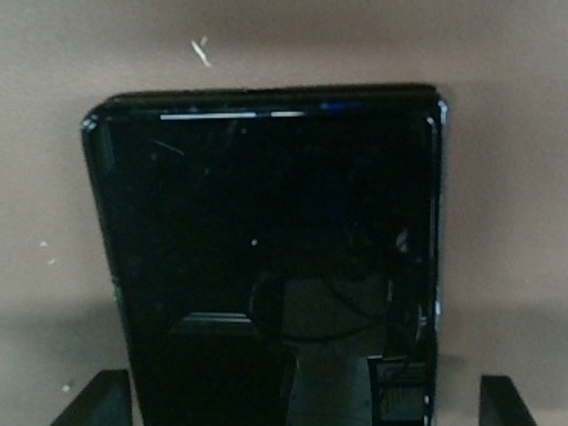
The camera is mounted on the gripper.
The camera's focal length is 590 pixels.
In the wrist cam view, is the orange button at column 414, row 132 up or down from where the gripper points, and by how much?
I can't find the orange button in this picture.

